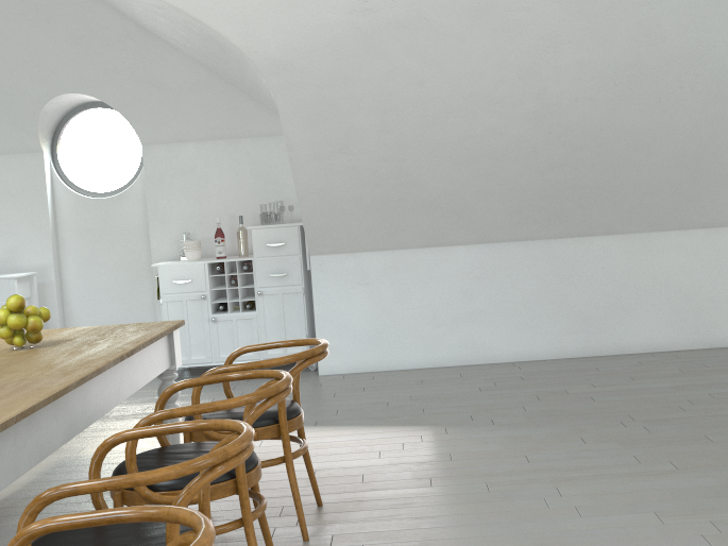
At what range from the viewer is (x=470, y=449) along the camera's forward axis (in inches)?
186

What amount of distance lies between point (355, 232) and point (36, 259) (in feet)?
9.31

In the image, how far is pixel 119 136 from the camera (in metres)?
42.6

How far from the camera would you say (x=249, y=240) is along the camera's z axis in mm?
7810

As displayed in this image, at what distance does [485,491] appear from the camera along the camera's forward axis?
160 inches

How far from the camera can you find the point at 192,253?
746 centimetres

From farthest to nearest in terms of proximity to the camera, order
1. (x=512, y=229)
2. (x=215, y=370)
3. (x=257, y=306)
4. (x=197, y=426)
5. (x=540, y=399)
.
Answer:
(x=257, y=306), (x=512, y=229), (x=540, y=399), (x=215, y=370), (x=197, y=426)

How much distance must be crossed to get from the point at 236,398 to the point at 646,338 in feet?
16.0

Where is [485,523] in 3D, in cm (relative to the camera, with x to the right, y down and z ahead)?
(47, 97, 366)

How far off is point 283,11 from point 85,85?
2792 millimetres

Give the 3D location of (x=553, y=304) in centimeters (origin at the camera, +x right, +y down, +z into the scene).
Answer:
(143, 24, 705)

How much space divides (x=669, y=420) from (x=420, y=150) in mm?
2298

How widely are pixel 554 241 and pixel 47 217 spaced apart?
412 centimetres

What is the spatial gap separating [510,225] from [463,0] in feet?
7.22

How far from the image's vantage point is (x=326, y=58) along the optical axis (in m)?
5.36

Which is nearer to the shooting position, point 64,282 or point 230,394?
point 230,394

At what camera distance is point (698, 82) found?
5620mm

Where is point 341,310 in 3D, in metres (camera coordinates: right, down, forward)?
(-0.17, 0.28, 7.11)

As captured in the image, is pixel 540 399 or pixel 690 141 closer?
pixel 540 399

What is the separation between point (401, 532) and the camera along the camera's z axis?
143 inches

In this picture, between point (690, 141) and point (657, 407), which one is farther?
point (690, 141)

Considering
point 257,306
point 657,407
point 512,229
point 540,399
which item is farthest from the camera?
point 257,306

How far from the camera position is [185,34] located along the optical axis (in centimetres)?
591
